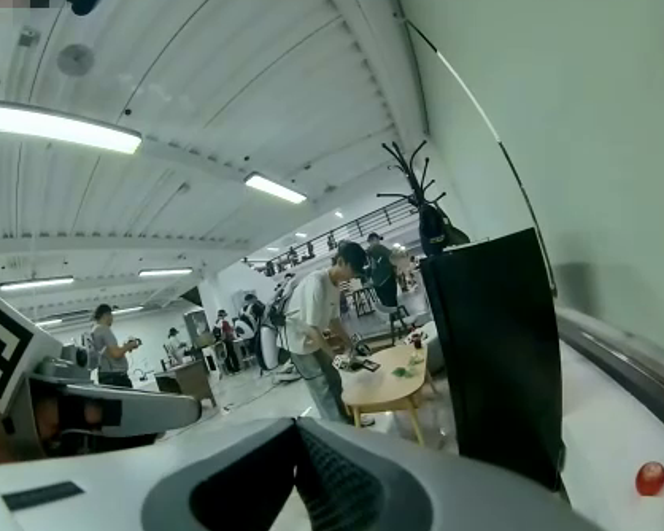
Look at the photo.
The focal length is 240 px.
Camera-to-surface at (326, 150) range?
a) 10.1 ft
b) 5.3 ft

a

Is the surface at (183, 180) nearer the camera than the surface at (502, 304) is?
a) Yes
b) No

b

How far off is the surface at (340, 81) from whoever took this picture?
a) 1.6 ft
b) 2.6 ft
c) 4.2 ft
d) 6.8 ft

d

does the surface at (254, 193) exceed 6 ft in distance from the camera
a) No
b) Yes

b

